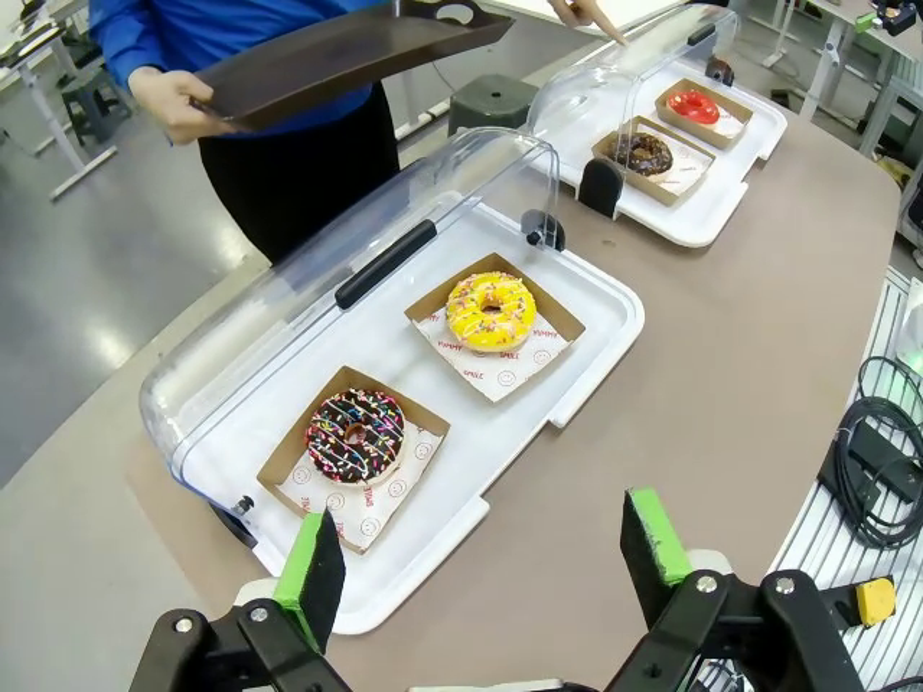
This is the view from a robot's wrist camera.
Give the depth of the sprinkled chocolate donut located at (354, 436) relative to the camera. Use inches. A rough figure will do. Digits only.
18
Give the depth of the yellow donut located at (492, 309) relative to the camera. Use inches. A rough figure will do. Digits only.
22
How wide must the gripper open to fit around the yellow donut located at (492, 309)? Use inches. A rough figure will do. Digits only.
4
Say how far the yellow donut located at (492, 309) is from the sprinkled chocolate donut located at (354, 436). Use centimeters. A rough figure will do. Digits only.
20
